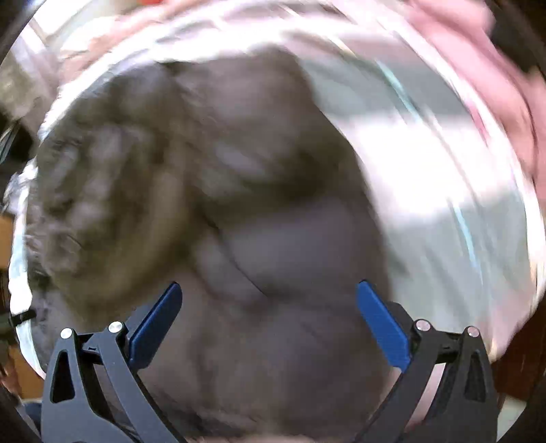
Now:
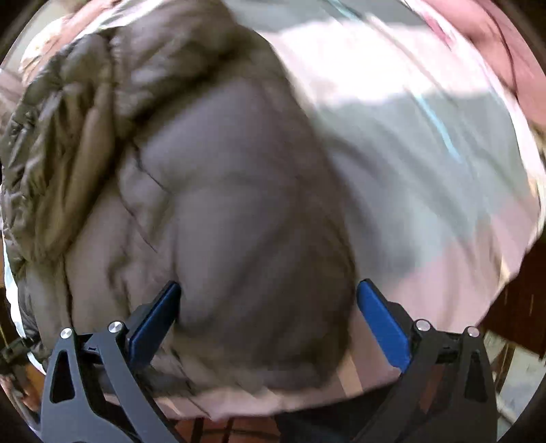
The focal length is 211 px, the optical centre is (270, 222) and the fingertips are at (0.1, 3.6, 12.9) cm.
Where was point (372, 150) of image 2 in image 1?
[414, 262]
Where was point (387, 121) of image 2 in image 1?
[431, 239]
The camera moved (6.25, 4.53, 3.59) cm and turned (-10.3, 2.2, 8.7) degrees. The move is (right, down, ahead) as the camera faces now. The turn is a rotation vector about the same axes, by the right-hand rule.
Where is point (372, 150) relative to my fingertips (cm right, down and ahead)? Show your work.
In image 1: (414, 262)
Lens distortion: too large to triangulate
Depth ≈ 14.0 cm
Right of the camera ≈ 7.8 cm
Down from the camera ≈ -5.5 cm
From the fingertips = (right, down, depth) - fingertips = (7.8, -5.5, 14.0) - (0.1, 3.6, 12.9) = (7.7, -9.1, 1.1) cm
Would the fingertips close on that exact spot? no
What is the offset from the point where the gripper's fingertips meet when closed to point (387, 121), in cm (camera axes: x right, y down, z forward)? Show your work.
In image 1: (431, 239)
Lens distortion: too large to triangulate
Depth ≈ 14.1 cm
Right of the camera ≈ 9.9 cm
Down from the camera ≈ -8.5 cm
From the fingertips = (right, down, depth) - fingertips = (9.9, -8.5, 14.1) - (0.1, 3.6, 12.9) = (9.8, -12.1, 1.2) cm
Would the fingertips close on that exact spot? no
